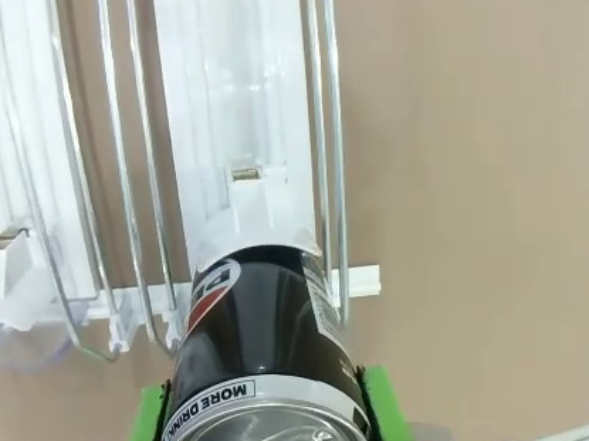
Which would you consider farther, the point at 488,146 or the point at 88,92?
the point at 488,146

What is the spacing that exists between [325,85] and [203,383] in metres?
0.161

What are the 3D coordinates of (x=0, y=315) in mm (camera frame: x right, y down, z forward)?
(-122, 38, 186)

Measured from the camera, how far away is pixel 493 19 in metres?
0.232

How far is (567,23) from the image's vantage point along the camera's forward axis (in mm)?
236

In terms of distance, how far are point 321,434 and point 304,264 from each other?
7.6cm

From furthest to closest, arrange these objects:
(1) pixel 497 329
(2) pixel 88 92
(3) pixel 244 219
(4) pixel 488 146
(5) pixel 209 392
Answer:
(1) pixel 497 329, (4) pixel 488 146, (2) pixel 88 92, (3) pixel 244 219, (5) pixel 209 392

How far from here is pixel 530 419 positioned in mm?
317

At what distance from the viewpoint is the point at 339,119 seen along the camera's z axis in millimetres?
240

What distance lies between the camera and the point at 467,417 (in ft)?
1.015

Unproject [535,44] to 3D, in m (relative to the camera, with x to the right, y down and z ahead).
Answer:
(0.126, -0.093, 0.238)

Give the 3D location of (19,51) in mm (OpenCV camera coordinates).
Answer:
(-128, -83, 210)

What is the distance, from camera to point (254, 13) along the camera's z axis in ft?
0.716

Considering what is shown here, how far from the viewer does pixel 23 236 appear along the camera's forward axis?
22.3cm

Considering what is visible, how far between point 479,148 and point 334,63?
8.7cm

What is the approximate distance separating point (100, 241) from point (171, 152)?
5.9 centimetres

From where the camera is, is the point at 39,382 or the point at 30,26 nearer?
the point at 30,26

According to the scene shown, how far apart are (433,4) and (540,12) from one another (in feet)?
0.200

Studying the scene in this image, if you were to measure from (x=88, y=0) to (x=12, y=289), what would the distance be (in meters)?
0.138

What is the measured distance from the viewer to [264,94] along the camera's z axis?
230 millimetres

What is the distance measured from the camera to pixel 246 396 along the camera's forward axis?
109 millimetres

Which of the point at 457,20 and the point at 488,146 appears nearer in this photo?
the point at 457,20

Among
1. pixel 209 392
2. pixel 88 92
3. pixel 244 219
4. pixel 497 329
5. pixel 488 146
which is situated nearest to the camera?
pixel 209 392
